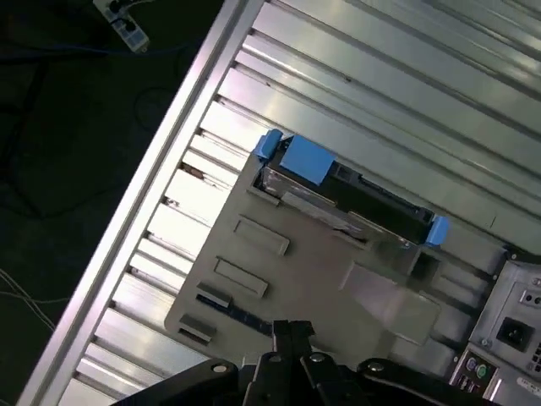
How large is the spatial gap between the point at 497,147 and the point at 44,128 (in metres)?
1.281

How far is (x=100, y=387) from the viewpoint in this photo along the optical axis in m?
0.327

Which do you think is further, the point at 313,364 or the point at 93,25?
the point at 93,25

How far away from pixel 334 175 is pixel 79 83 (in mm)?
1229

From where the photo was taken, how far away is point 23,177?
1.121m

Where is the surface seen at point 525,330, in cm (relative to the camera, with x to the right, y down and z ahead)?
(22.5, 10.8, 29.1)

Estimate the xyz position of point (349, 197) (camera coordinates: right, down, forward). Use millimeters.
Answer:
(45, -5, 187)

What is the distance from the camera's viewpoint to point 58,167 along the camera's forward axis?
1124mm

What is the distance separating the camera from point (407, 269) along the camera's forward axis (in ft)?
0.966

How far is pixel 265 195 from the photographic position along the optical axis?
0.293 m

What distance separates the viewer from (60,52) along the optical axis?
3.316 feet

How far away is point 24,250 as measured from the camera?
1.120 meters

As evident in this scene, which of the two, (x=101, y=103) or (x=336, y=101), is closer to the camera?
(x=336, y=101)

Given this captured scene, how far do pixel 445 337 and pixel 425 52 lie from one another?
0.954 ft

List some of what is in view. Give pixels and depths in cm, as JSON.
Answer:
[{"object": "power strip", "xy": [122, 20], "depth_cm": 111.3}]

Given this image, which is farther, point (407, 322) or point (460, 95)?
point (460, 95)

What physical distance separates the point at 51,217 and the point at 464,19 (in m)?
1.238

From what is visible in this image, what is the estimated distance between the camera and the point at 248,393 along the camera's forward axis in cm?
9.0
